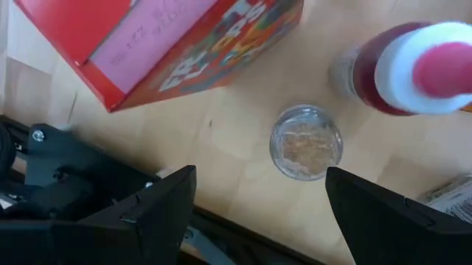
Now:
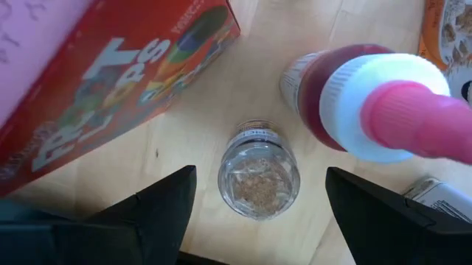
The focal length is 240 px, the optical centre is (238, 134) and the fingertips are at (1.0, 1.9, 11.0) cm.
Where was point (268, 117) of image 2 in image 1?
[315, 99]
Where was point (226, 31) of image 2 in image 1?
[294, 13]
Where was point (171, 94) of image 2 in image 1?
[237, 66]
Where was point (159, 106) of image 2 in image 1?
[226, 75]
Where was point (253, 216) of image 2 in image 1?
[297, 175]
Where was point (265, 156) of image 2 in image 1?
[315, 122]
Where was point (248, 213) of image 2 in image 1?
[293, 172]
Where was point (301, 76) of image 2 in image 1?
[358, 51]
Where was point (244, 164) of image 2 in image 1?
[296, 127]
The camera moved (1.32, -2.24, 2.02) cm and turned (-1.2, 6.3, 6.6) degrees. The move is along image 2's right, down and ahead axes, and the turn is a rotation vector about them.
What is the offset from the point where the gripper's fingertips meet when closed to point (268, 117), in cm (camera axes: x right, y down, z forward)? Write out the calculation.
Match in image 1: (315, 99)
Lens distortion: small
Corrected for the turn = (315, 99) rotated by (1.2, -6.3, -6.6) degrees = (282, 88)
Parallax in y = 88 - 117 = -29 px
Pixels from centre = 88 - 134 = -46 px
Depth = (focal length * move down - pixels from centre * move ahead) / parallax = (240 * (-2.24) - (-46) * 2.02) / (-29) = (-537.6 - (-92.92)) / (-29) = -444.68 / (-29) = 15.3 cm
Right of the camera = (x - centre x) * depth / focal length = (268 - 238) * 15.3 / 240 = 1.9 cm
Down from the camera = (y - centre y) * depth / focal length = (117 - 134) * 15.3 / 240 = -1.1 cm
Offset = (right, down, depth) - fingertips = (1.9, -1.1, 15.3) - (1.0, 1.9, 11.0) = (0.9, -3.0, 4.3) cm
Would the fingertips close on that exact spot? no
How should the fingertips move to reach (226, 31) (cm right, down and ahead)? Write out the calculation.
Match in image 1: (294, 13)
Lens distortion: small
Corrected for the turn = (294, 13) rotated by (1.2, -6.3, -6.6) degrees = (253, 5)
Parallax in x = 253 - 226 = 27 px
Pixels from centre = 253 - 238 = 15 px
Depth = (focal length * move right - pixels from centre * move ahead) / parallax = (240 * 1.32 - 15 * 2.02) / 27 = (316.8 - 30.3) / 27 = 286.5 / 27 = 10.6 cm
Right of the camera = (x - centre x) * depth / focal length = (226 - 238) * 10.6 / 240 = -0.5 cm
Down from the camera = (y - centre y) * depth / focal length = (31 - 134) * 10.6 / 240 = -4.5 cm
Offset = (right, down, depth) - fingertips = (-0.5, -4.5, 10.6) - (1.0, 1.9, 11.0) = (-1.5, -6.4, -0.4) cm
Would the fingertips close on that exact spot? no
